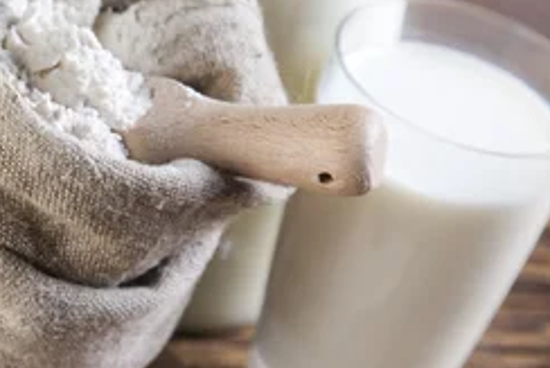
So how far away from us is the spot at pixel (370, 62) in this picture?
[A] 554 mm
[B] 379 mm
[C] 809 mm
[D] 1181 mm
C
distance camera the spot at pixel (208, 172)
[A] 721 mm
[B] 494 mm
A
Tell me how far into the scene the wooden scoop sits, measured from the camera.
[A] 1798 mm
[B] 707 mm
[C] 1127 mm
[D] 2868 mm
B
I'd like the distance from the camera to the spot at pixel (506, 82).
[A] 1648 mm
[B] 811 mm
B
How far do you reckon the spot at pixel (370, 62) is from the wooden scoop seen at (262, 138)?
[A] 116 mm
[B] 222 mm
A
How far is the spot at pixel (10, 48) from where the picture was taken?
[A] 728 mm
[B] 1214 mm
A
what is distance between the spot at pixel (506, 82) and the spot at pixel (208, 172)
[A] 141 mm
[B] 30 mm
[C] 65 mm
A
